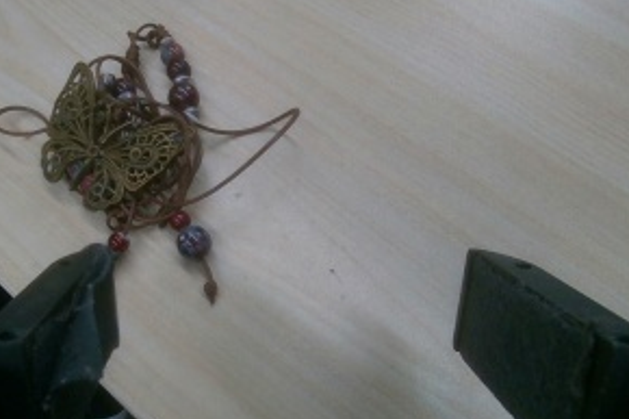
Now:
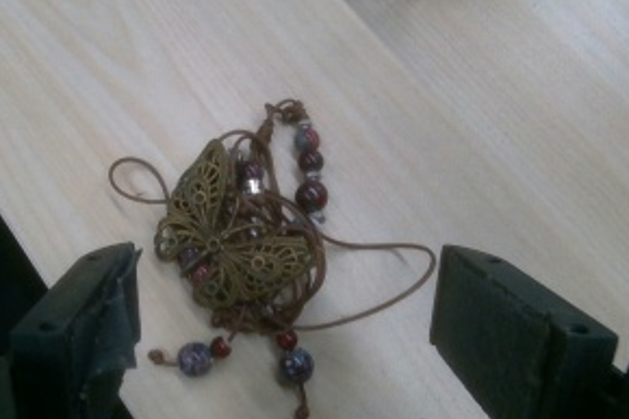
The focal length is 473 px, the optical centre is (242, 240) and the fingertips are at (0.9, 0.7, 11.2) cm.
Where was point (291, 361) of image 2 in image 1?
[184, 235]
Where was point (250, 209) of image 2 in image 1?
[121, 111]
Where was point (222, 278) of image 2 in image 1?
[106, 179]
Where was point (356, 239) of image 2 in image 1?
[235, 127]
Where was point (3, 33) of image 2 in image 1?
out of view
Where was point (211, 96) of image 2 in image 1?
[82, 43]
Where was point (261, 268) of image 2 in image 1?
[138, 158]
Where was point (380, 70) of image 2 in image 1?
out of view
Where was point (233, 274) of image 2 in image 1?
[115, 172]
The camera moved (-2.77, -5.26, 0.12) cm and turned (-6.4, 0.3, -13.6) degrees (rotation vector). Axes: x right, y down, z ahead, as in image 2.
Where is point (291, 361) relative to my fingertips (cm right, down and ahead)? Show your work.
In image 1: (184, 235)
Lens distortion: small
Without the rotation = (184, 235) rotated by (6.4, -0.3, 13.6) degrees = (190, 168)
Parallax in y = 168 − 361 = -193 px
Pixels from centre = 168 − 240 = -72 px
Depth = (focal length × move down − pixels from centre × move ahead) / parallax = (473 × (-5.26) − (-72) × 0.12) / (-193) = (-2487.98 − (-8.64)) / (-193) = -2479.34 / (-193) = 12.8 cm
Right of the camera = (x − centre x) × depth / focal length = (291 − 242) × 12.8 / 473 = 1.3 cm
Down from the camera = (y − centre y) × depth / focal length = (361 − 240) × 12.8 / 473 = 3.3 cm
Offset = (right, down, depth) − fingertips = (1.3, 3.3, 12.8) − (0.9, 0.7, 11.2) = (0.4, 2.6, 1.6) cm
Would closing now pinch that exact spot? no
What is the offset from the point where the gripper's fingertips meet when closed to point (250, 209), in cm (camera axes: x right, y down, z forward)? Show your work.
In image 1: (121, 111)
Lens distortion: small
Without the rotation = (121, 111) rotated by (6.4, -0.3, 13.6) degrees = (155, 26)
Parallax in y = 26 − 209 = -183 px
Pixels from centre = 26 − 240 = -214 px
Depth = (focal length × move down − pixels from centre × move ahead) / parallax = (473 × (-5.26) − (-214) × 0.12) / (-183) = (-2487.98 − (-25.68)) / (-183) = -2462.3 / (-183) = 13.5 cm
Right of the camera = (x − centre x) × depth / focal length = (250 − 242) × 13.5 / 473 = 0.2 cm
Down from the camera = (y − centre y) × depth / focal length = (209 − 240) × 13.5 / 473 = -0.9 cm
Offset = (right, down, depth) − fingertips = (0.2, -0.9, 13.5) − (0.9, 0.7, 11.2) = (-0.7, -1.6, 2.3) cm
Would closing now pinch that exact spot? no
